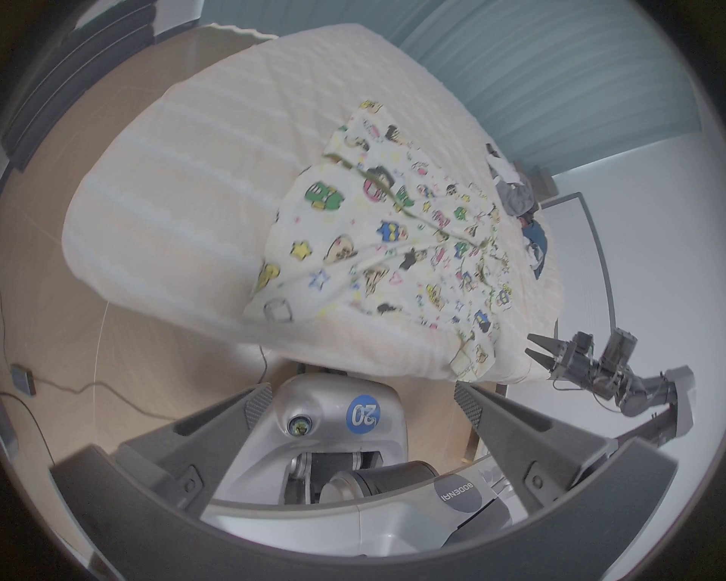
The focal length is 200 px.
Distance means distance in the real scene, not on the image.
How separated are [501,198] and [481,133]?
60.1cm

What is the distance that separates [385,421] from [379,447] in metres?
0.076

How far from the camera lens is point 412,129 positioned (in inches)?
16.07

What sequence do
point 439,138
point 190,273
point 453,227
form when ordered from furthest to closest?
point 439,138, point 453,227, point 190,273

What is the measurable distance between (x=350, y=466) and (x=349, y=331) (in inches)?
17.62

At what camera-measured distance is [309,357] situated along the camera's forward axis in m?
0.252

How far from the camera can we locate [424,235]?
1.091 feet

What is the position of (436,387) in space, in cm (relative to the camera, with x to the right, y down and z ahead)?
(37.2, 48.3, 89.1)

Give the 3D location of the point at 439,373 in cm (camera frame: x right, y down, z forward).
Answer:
(16.3, 17.3, 37.8)

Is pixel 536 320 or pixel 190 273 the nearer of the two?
pixel 190 273

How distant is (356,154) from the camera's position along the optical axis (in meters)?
0.265

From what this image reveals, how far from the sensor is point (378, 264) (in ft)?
0.872

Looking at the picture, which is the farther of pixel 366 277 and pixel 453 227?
pixel 453 227

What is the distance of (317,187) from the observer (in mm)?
233

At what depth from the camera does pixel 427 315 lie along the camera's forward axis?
0.986 feet

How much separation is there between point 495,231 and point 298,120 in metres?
0.553

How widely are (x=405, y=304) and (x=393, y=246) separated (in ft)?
0.285

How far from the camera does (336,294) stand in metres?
0.233

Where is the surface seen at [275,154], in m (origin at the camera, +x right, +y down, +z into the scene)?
(-0.116, -0.182, 0.216)

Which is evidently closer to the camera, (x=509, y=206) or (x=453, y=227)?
(x=453, y=227)

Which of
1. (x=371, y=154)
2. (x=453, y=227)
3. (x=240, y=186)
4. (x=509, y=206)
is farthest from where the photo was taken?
(x=509, y=206)

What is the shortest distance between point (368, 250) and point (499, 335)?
0.405 m

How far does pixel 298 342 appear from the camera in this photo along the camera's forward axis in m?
0.230
